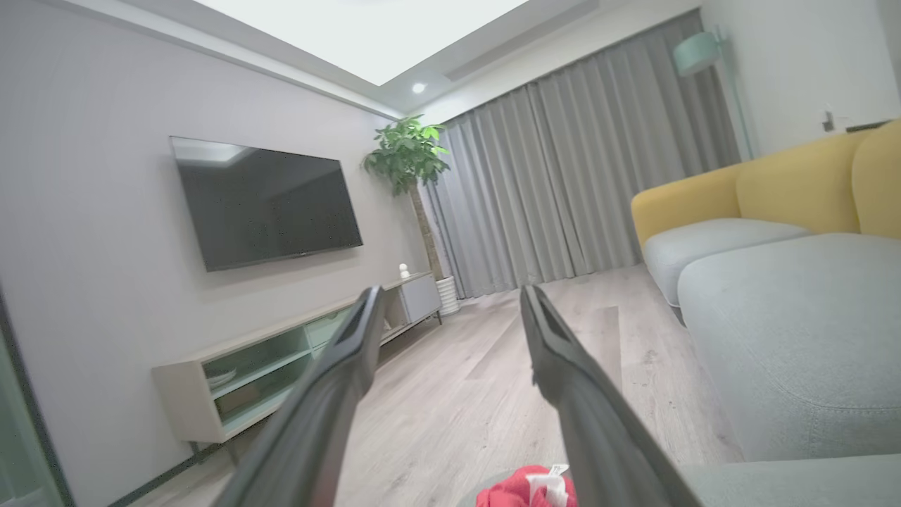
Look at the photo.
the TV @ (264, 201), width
2.3 ft
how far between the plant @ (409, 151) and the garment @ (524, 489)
10.2 ft
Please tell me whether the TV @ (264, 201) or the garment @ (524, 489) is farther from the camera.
the TV
